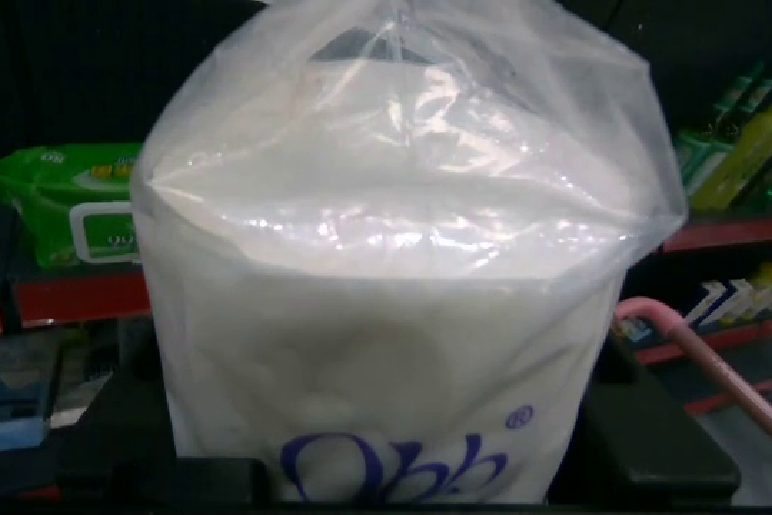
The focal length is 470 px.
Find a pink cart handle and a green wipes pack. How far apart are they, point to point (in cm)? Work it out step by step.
Pink cart handle: pixel (645, 308), depth ≈ 58.9 cm
Green wipes pack: pixel (63, 183), depth ≈ 34.6 cm
Gap in the image plane ≈ 60.9 cm
Depth gap = 58.9 − 34.6 = 24.3 cm
Straight-line distance = √(gap in the image plane² + depth gap²) = √(60.9² + 24.3²) = 65.6 cm
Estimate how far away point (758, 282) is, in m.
1.044
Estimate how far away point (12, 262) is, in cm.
40.2
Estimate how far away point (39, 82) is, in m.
0.544
